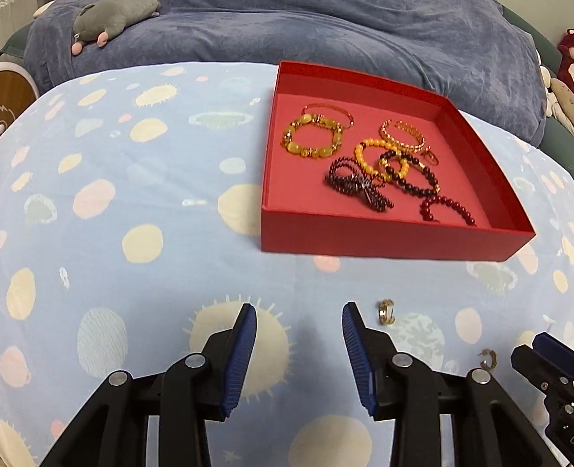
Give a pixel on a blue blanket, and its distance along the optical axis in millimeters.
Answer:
[298, 11], 844 millimeters

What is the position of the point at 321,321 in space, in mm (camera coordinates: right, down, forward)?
(22, 57, 166)

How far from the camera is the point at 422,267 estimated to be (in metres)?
0.196

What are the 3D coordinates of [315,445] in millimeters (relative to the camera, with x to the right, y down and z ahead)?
(15, 123, 121)

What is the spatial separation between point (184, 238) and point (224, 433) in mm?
136

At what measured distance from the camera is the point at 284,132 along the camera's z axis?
263mm

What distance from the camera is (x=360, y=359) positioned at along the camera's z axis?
87mm

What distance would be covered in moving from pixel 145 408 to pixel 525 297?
311 mm

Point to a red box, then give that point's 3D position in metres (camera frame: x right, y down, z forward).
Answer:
[385,239], at (0.067, 0.004, 0.174)

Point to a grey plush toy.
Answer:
(118, 11)

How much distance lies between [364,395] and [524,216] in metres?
0.236

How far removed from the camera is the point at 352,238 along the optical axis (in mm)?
174

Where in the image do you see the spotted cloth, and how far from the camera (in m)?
(122,200), 0.204 m

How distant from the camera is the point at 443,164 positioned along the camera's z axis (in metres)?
0.279

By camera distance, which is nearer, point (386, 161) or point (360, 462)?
point (360, 462)

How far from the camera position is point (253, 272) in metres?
0.181

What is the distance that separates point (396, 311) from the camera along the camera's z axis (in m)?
0.174

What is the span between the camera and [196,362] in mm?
75

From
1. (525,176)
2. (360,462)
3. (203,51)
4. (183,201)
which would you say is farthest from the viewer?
(203,51)

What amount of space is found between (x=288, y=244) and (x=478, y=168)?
0.813 ft

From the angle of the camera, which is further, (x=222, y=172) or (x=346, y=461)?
(x=222, y=172)
